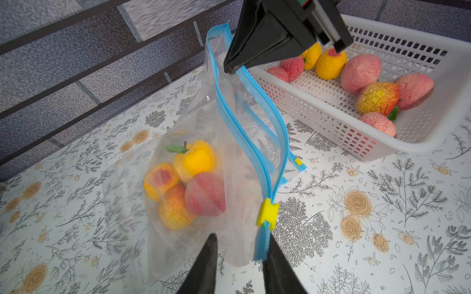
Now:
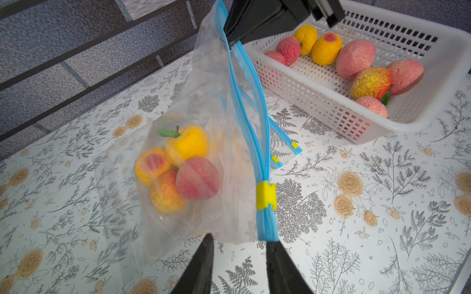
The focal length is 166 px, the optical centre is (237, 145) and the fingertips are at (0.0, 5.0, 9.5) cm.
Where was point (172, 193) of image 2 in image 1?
[181, 208]
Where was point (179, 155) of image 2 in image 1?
[187, 171]
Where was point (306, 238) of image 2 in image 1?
[310, 263]
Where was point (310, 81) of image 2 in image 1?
[312, 98]
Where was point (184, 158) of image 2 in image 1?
[192, 173]
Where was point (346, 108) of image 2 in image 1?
[350, 126]
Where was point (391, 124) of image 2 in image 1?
[398, 143]
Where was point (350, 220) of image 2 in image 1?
[359, 244]
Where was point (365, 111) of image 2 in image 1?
[370, 129]
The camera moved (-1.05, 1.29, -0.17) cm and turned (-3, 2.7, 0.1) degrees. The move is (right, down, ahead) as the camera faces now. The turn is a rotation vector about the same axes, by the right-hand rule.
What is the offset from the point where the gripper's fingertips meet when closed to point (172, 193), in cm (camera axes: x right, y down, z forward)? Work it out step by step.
In image 1: (181, 208)
Lens distortion: small
Without the rotation = (181, 208) rotated by (3, -2.7, -0.1) degrees = (173, 199)
Disparity in y = 199 − 193 = 6 px, too small to triangulate
Depth by eye ≈ 24.3 cm
Right of the camera ≈ -9.6 cm
Down from the camera ≈ 6.5 cm
Offset = (right, down, depth) − fingertips = (-9.6, 6.5, 24.3) − (0.0, 5.0, 9.5) = (-9.6, 1.5, 14.8) cm
Would the fingertips close on that exact spot? no
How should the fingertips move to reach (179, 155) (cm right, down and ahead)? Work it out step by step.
In image 1: (187, 171)
Lens distortion: small, but non-square pixels can throw off triangulation
Depth by eye ≈ 24.4 cm
Right of the camera = (x − centre x) × depth ÷ focal length = (179 − 237) × 24.4 ÷ 166 = -8.5 cm
Down from the camera = (y − centre y) × depth ÷ focal length = (155 − 145) × 24.4 ÷ 166 = 1.5 cm
Offset = (right, down, depth) − fingertips = (-8.5, 1.5, 24.4) − (0.0, 5.0, 9.5) = (-8.5, -3.5, 14.9) cm
Would the fingertips close on that exact spot? no
